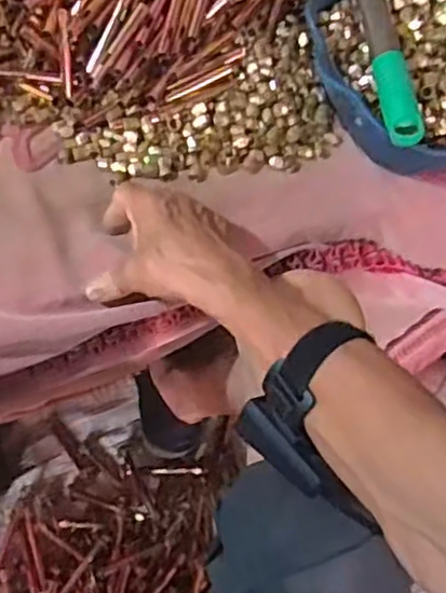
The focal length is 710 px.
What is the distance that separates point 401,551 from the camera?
37.2cm

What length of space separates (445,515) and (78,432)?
0.709m

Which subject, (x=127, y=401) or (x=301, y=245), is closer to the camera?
(x=301, y=245)

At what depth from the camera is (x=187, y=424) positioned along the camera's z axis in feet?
2.938

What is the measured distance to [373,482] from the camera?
37.9 cm

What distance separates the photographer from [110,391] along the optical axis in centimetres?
100.5

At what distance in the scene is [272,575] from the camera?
1.648 ft

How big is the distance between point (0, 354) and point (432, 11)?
48.2 cm

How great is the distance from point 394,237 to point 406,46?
0.173 metres

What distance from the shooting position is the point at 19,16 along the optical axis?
2.023ft

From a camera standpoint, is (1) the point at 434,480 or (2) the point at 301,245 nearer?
(1) the point at 434,480

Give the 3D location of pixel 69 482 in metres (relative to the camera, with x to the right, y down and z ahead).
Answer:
(-0.201, 0.243, 0.933)

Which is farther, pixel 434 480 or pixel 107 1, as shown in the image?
pixel 107 1

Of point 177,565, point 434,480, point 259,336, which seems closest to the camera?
point 434,480

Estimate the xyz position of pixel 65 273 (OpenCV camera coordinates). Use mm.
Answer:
(-129, -19, 574)

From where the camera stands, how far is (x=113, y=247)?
1.924ft

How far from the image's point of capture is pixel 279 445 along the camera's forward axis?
1.470 ft

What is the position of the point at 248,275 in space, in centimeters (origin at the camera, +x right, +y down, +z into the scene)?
(1.7, -1.4, 47.0)

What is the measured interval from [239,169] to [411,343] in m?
0.328

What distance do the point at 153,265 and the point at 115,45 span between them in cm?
25.6

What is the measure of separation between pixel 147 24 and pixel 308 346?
0.374 m

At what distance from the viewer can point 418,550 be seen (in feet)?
1.189

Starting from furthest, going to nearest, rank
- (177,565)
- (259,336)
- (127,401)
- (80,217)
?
(127,401)
(177,565)
(80,217)
(259,336)
